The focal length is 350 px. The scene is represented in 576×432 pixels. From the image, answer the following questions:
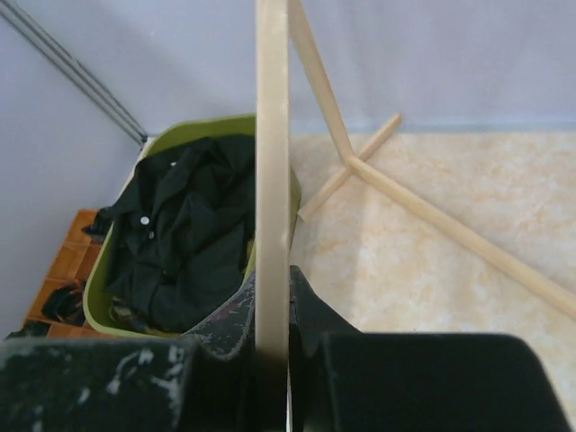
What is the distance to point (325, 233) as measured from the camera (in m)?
0.632

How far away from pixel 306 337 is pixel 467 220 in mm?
561

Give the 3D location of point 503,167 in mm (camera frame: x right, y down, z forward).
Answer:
(356, -84, 577)

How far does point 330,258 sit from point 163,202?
287 millimetres

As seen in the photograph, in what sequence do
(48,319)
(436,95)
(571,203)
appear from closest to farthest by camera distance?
1. (571,203)
2. (436,95)
3. (48,319)

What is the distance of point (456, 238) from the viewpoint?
0.548m

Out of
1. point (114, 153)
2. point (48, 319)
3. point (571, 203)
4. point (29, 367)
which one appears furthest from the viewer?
point (114, 153)

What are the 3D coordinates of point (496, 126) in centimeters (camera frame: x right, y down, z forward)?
(37.1, -16.4, 62.1)

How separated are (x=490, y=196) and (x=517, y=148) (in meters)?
0.106

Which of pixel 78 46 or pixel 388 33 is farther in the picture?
pixel 78 46

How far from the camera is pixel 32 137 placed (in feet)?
2.461

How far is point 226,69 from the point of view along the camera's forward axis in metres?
0.711

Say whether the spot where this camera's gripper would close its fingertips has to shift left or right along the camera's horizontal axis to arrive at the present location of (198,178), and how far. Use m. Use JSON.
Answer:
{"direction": "left", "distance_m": 0.135}

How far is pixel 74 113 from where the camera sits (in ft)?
2.723

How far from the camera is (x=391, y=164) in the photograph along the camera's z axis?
65.1cm

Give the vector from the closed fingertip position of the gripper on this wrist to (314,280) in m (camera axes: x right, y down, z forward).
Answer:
(0.049, 0.084, 0.448)

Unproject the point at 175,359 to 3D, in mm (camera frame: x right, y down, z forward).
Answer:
(-10, 13, 32)

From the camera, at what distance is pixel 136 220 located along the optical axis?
542 millimetres

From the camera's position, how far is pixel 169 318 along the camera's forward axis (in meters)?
0.472

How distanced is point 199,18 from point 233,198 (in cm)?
33.3

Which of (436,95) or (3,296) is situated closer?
(436,95)

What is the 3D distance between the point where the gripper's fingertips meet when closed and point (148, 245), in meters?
0.438

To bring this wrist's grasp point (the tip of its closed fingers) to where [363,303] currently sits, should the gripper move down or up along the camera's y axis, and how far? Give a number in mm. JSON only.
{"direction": "down", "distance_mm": 113}

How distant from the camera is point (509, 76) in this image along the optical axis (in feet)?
1.807

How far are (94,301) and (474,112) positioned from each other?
2.341 ft

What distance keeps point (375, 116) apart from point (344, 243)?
0.918 ft

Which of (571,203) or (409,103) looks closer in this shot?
(571,203)
